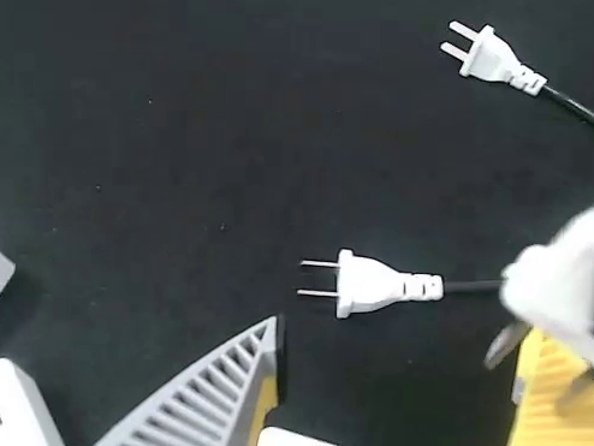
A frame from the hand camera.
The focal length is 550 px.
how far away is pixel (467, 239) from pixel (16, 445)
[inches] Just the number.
7.2

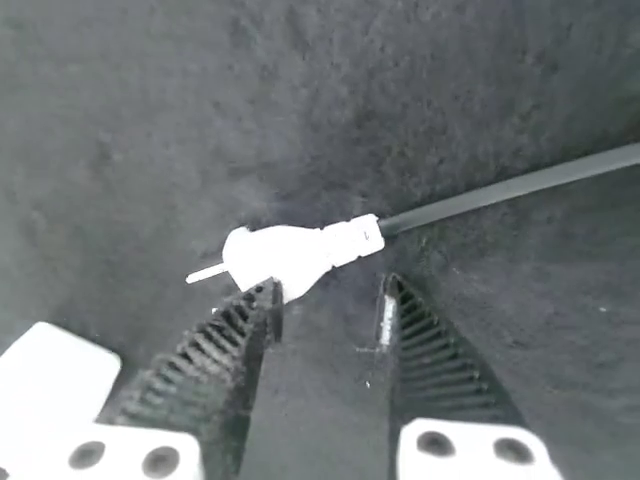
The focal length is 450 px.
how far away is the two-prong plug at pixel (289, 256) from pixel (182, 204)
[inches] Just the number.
1.3

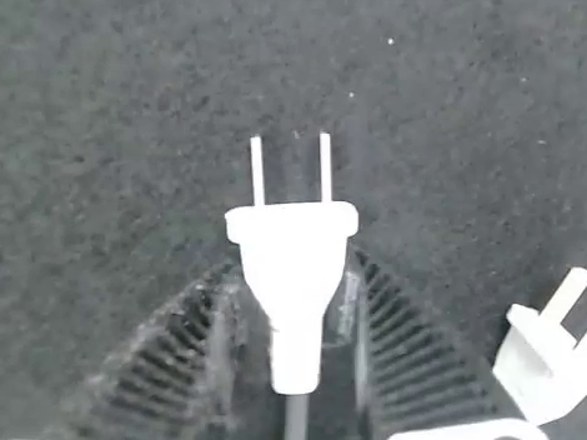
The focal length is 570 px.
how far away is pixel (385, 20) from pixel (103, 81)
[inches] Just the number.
2.1

